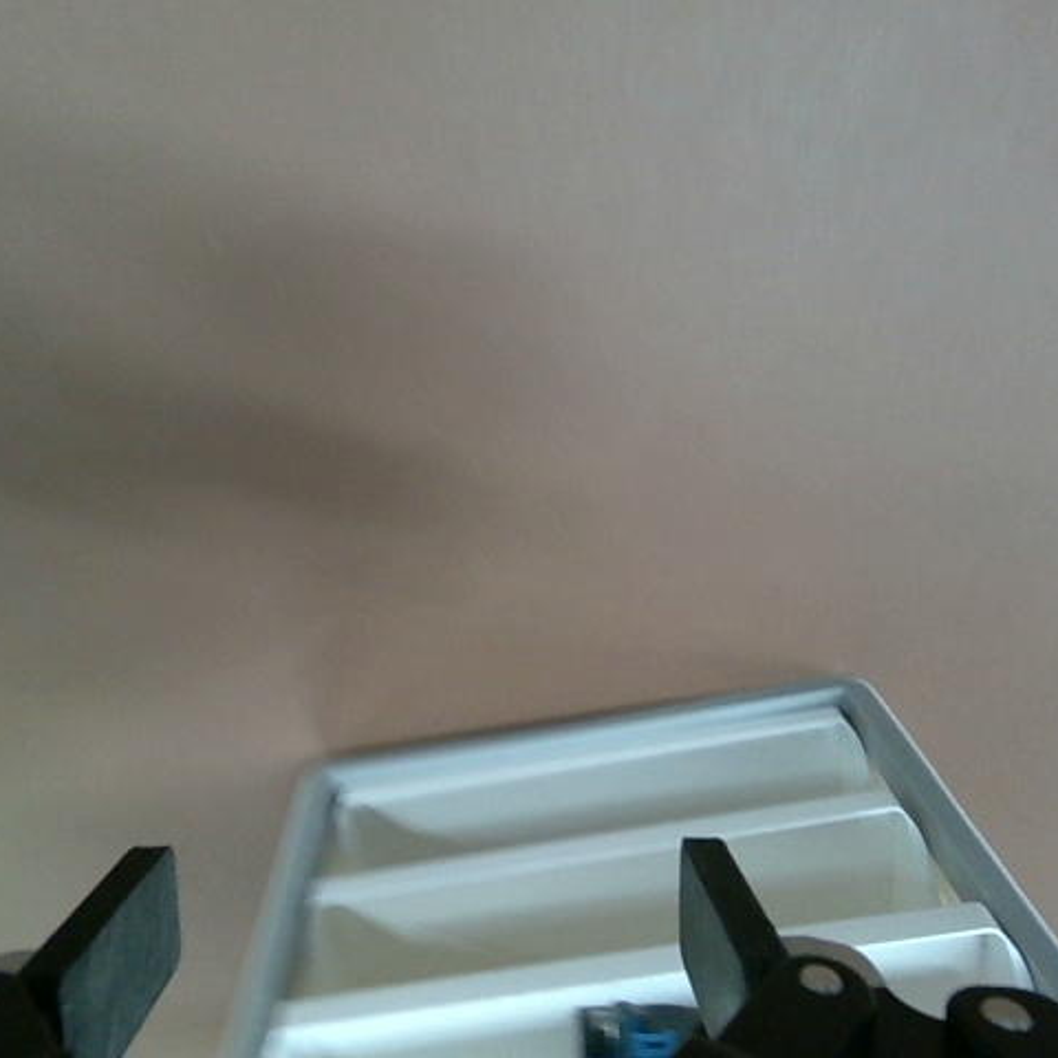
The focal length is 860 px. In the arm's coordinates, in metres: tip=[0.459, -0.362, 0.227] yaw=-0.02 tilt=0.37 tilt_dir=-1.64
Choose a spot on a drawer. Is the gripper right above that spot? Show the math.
Drawer: at (503, 992)
Spot straight below the gripper: (471, 441)
Gap right in the image ≈ 0.013 m
Gap up in the image ≈ -0.150 m
Image right, in the arm's axes = (cos(yaw), sin(yaw)) = (cos(-0.02), sin(-0.02)) = (1.000, -0.020)
Image up, in the arm's axes = (-sin(yaw), cos(yaw)) = (0.020, 1.000)
Move = gap right * image right + gap up * image up = 0.013 * (1.000, -0.020) + (-0.150) * (0.020, 1.000) = (0.010, -0.150) m
New position = tip + move = (0.459, -0.362) + (0.010, -0.150) = (0.469, -0.512) m
Length of the move = sqrt(0.010^2 + (-0.150)^2) = 0.150 m
Lined up (within 0.02 m)? 0.150 >= 0.02, so no
